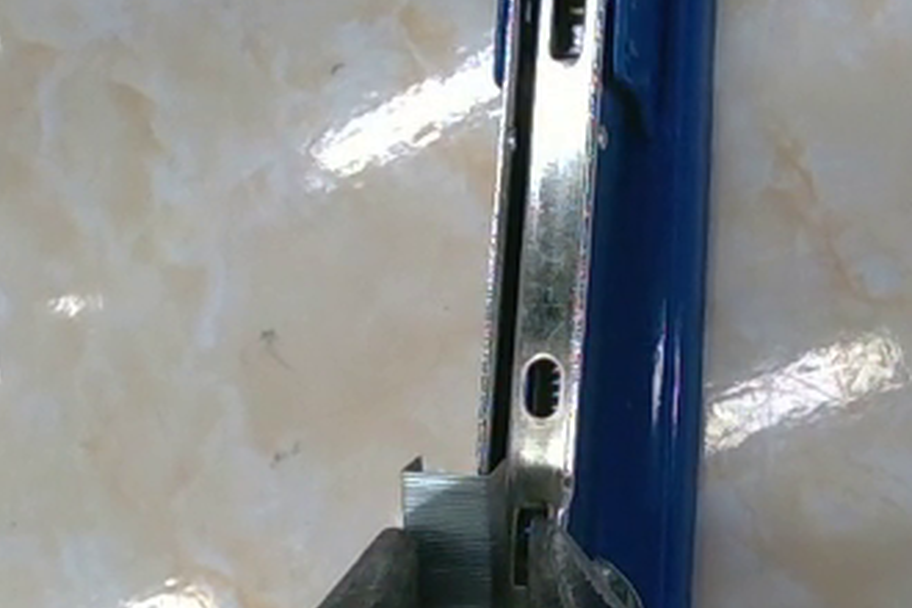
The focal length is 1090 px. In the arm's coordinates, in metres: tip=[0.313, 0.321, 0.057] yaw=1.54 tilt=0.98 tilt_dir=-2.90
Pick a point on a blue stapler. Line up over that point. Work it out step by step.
Blue stapler: at (592, 418)
Going straight down, the gripper lands at: (475, 554)
Offset right in the picture ≈ 0.011 m
Offset up in the picture ≈ 0.019 m
Picture right, in the arm's axes = (cos(yaw), sin(yaw)) = (cos(1.54), sin(1.54)) = (0.031, 1.000)
Picture up, in the arm's axes = (-sin(yaw), cos(yaw)) = (-1.000, 0.031)
Move = offset right * picture right + offset up * picture up = 0.011 * (0.031, 1.000) + 0.019 * (-1.000, 0.031) = (-0.019, 0.012) m
Goal = tip + move = (0.313, 0.321) + (-0.019, 0.012) = (0.294, 0.333) m
Length of the move = sqrt((-0.019)^2 + 0.012^2) = 0.022 m
Lined up before moving (within 0.02 m)? 0.022 >= 0.02, so no
